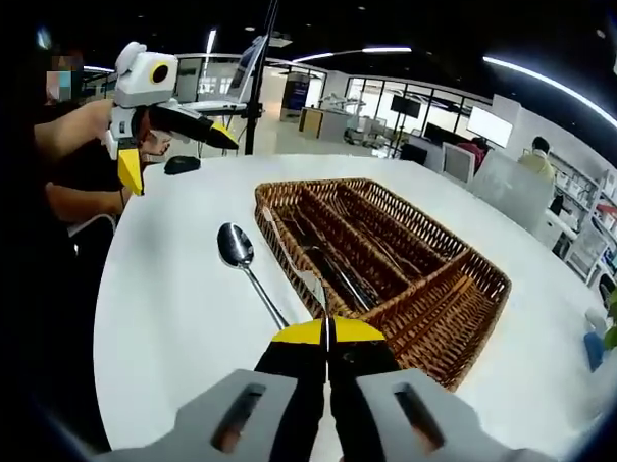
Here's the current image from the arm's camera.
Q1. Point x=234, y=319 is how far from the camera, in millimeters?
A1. Point x=234, y=319 sits about 192 millimeters away.

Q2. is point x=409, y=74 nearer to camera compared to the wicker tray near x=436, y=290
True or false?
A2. False.

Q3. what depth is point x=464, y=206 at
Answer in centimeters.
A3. 58.2 centimeters, roughly.

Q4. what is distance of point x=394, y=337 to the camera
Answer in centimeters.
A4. Somewhere near 19.1 centimeters.

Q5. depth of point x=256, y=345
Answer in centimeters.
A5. Maybe 17.4 centimeters.

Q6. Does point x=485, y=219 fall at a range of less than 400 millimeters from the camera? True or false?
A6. False.

